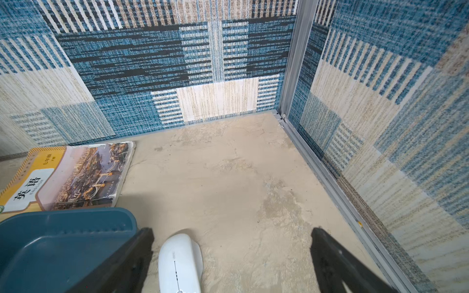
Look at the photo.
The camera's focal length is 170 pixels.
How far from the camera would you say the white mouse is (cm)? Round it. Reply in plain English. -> 27 centimeters or so.
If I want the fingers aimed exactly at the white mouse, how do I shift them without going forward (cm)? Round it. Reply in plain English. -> You'd go 9 centimeters left and 19 centimeters down.
